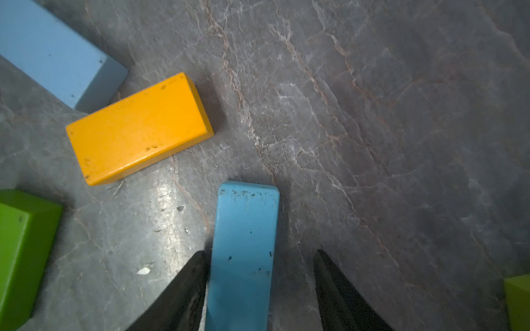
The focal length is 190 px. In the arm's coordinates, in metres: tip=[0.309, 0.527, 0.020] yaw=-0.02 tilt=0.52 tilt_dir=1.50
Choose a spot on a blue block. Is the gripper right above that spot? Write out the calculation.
Blue block: at (243, 229)
Spot straight below the gripper: (261, 266)
Offset right in the image ≈ -0.008 m
Offset up in the image ≈ 0.020 m
Image right, in the arm's axes = (cos(yaw), sin(yaw)) = (cos(-0.02), sin(-0.02)) = (1.000, -0.020)
Image up, in the arm's axes = (-sin(yaw), cos(yaw)) = (0.020, 1.000)
Move = offset right × image right + offset up × image up = -0.008 × (1.000, -0.020) + 0.020 × (0.020, 1.000) = (-0.008, 0.020) m
New position = tip + move = (0.309, 0.527) + (-0.008, 0.020) = (0.301, 0.547) m
Distance to move = √((-0.008)² + 0.020²) = 0.022 m
Lined up (within 0.02 m)? 0.022 ≥ 0.02, so no
